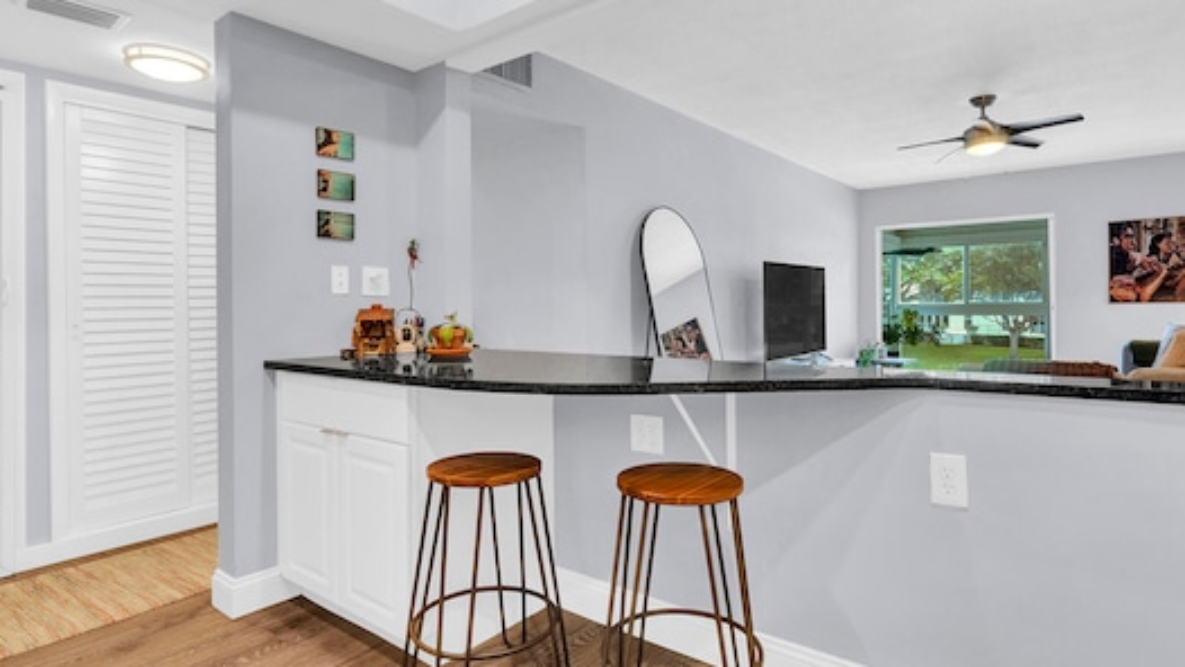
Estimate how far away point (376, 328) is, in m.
2.627
